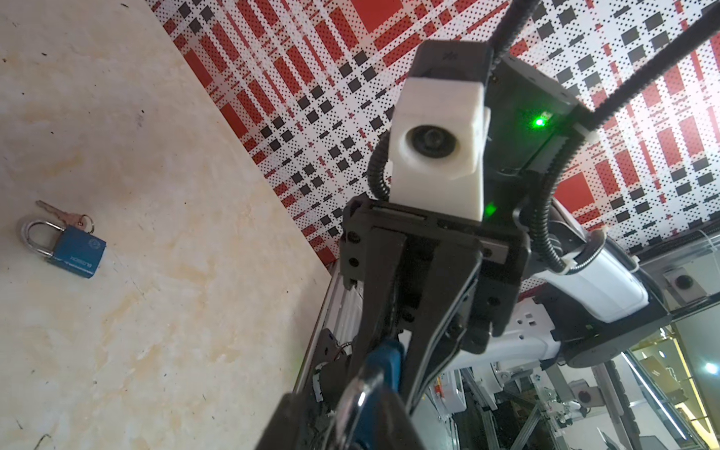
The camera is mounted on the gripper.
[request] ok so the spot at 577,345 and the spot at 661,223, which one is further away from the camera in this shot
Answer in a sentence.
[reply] That would be the spot at 661,223.
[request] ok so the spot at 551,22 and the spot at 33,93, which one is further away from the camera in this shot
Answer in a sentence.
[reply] That would be the spot at 551,22.
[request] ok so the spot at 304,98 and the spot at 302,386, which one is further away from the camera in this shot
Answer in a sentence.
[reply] That would be the spot at 304,98.
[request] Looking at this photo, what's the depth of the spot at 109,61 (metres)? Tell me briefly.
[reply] Depth: 0.430 m.
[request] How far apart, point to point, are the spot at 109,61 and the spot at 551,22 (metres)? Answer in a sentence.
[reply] It's about 0.676 m.
